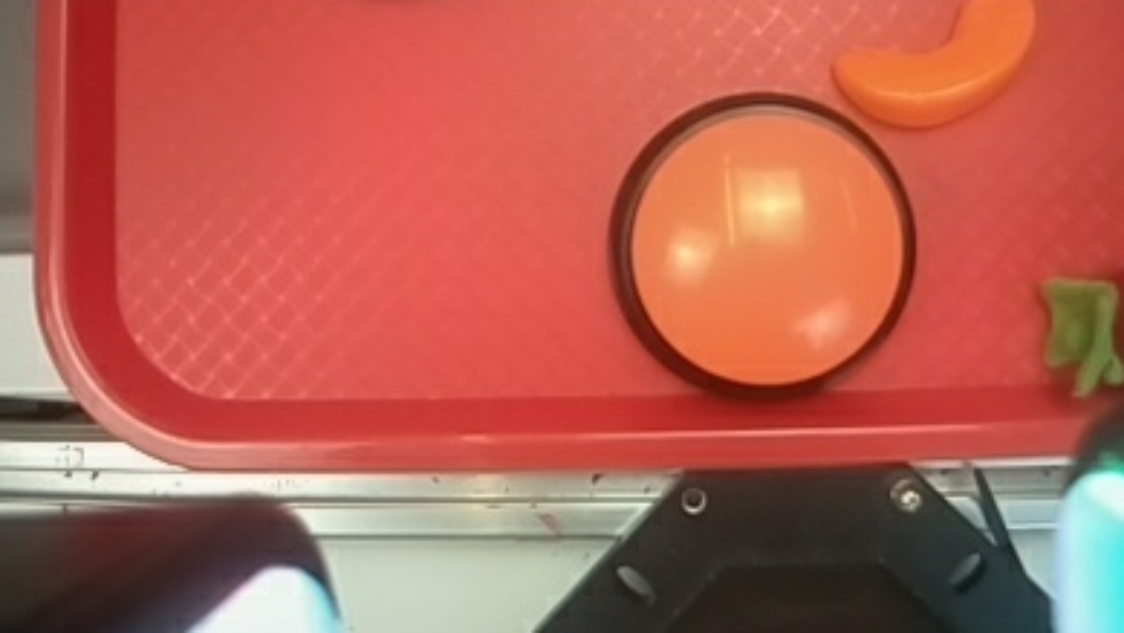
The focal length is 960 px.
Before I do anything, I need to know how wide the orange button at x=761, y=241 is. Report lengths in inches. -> 3.1
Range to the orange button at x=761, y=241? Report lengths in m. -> 0.242
